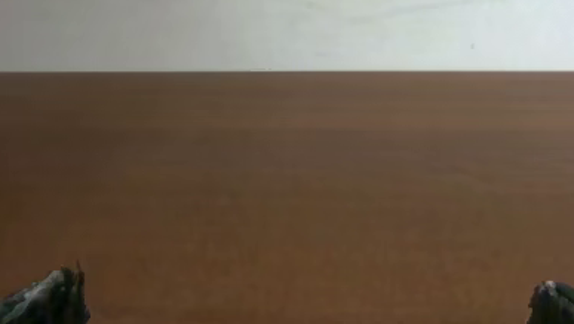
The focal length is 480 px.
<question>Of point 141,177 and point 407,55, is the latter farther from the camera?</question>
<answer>yes</answer>
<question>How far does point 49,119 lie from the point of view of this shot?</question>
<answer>The z-distance from the camera to point 49,119 is 55.9 cm.</answer>
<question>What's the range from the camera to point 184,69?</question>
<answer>From where the picture was taken, point 184,69 is about 63.8 cm away.</answer>
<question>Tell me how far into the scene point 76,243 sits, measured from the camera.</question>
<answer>The depth of point 76,243 is 38.1 cm.</answer>
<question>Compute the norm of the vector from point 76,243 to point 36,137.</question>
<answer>The 3D distance between point 76,243 and point 36,137 comes to 19.7 cm.</answer>
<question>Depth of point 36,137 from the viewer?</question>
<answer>Point 36,137 has a depth from the camera of 52.3 cm.</answer>
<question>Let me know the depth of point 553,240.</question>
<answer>In camera coordinates, point 553,240 has a depth of 34.0 cm.</answer>
